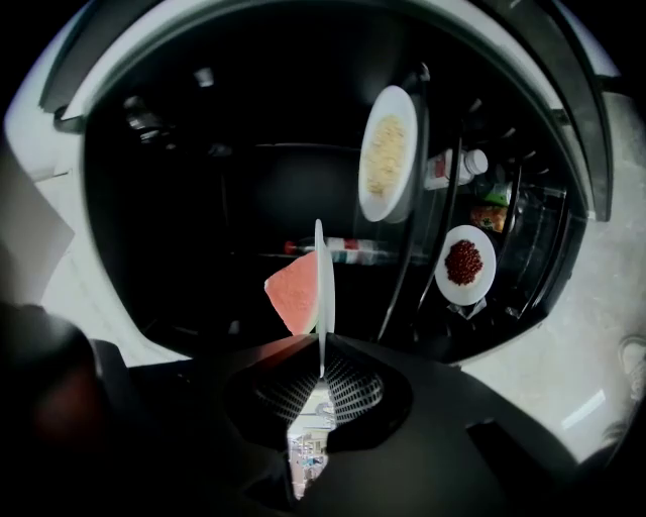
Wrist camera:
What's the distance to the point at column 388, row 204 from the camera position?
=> about 141 mm
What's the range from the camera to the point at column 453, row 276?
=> about 254 mm
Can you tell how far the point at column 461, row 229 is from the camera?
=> about 234 mm
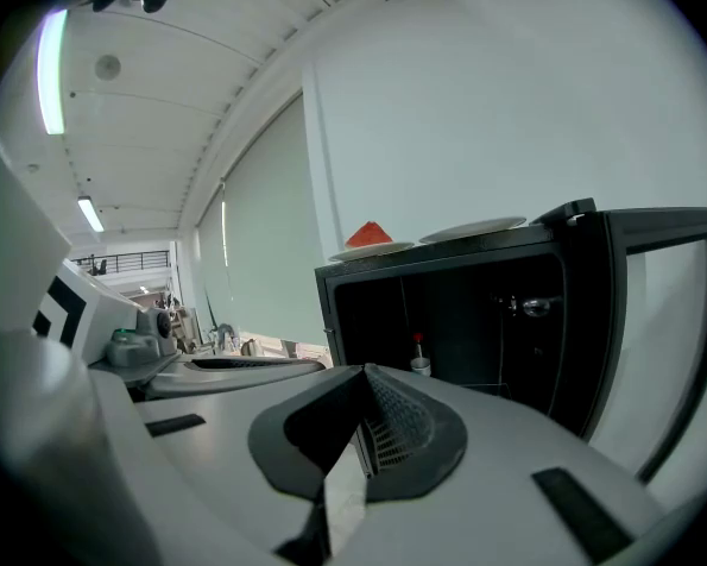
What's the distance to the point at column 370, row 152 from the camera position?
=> about 607 mm
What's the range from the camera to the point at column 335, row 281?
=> about 287 mm
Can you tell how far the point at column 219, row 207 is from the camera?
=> about 1962 mm
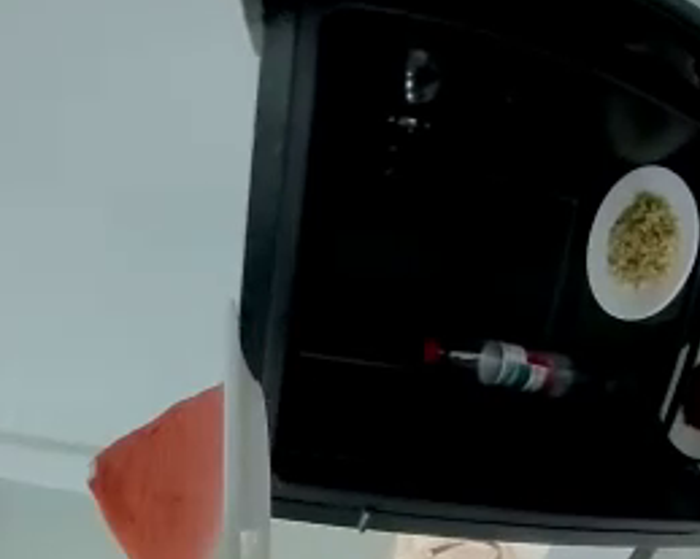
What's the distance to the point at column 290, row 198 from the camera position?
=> about 247 mm
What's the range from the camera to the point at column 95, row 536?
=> about 761 mm
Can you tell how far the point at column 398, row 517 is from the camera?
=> about 278 mm
